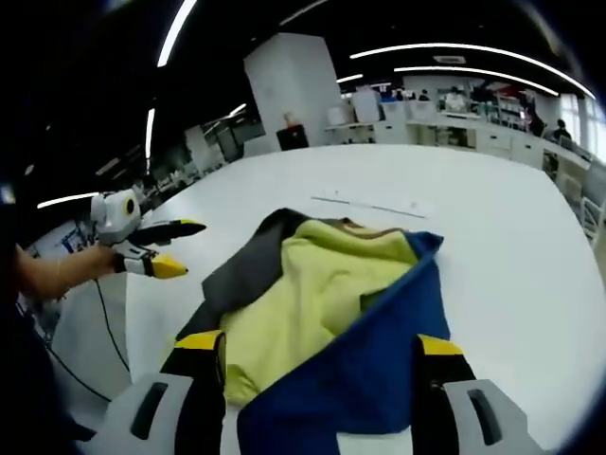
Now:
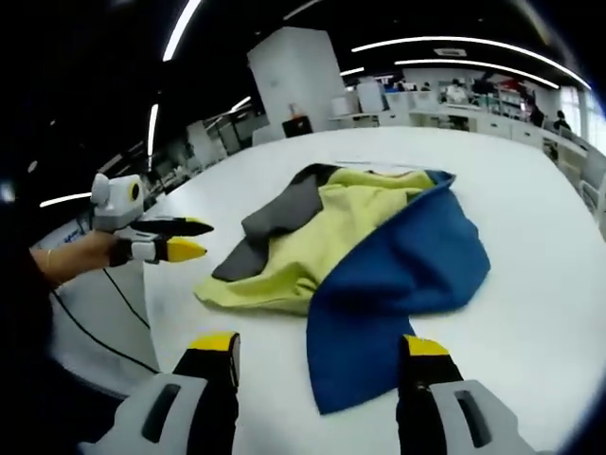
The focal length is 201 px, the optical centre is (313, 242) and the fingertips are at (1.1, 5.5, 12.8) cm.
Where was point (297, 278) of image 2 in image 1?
[238, 376]
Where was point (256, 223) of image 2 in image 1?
[215, 285]
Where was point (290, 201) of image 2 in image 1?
[252, 257]
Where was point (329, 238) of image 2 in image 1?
[279, 328]
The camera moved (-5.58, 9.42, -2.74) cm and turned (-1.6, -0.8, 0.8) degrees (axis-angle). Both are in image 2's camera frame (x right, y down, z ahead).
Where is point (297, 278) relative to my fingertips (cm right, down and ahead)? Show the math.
In image 1: (238, 376)
Lens distortion: too large to triangulate
Estimated depth ≈ 19.6 cm
Right of the camera = (x - centre x) * depth / focal length = (297 - 313) * 19.6 / 201 = -1.6 cm
Down from the camera = (y - centre y) * depth / focal length = (278 - 242) * 19.6 / 201 = 3.5 cm
From the fingertips = (right, down, depth) - fingertips = (-1.6, 3.5, 19.6) - (1.1, 5.5, 12.8) = (-2.7, -2.0, 6.8) cm
Between the fingers? no
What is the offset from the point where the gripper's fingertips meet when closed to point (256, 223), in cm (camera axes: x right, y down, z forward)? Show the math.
In image 1: (215, 285)
Lens distortion: too large to triangulate
Estimated depth ≈ 30.4 cm
Right of the camera ≈ -8.9 cm
Down from the camera ≈ -3.0 cm
From the fingertips = (right, down, depth) - fingertips = (-8.9, -3.0, 30.4) - (1.1, 5.5, 12.8) = (-10.0, -8.5, 17.6) cm
Between the fingers? no
